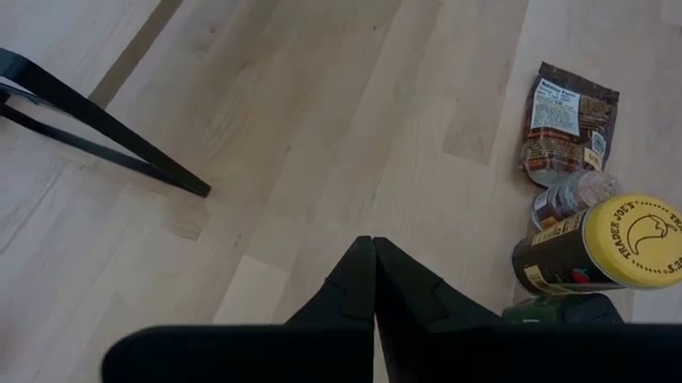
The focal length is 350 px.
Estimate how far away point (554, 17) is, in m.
0.36
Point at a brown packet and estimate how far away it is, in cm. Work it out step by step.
Location: (571, 105)
Opposite edges: (524, 121), (611, 137)
Size in the image = √((611 − 524)² + (137 − 121)²) = 88 px
True size ≈ 7.4 cm
Distance from the camera = focal length × true size ÷ size in the image = 350 × 7.4 ÷ 88 = 29.4 cm
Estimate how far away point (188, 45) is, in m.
0.36
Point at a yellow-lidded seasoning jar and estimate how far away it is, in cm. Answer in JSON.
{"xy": [610, 249], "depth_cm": 17.3}
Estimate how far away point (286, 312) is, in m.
0.27
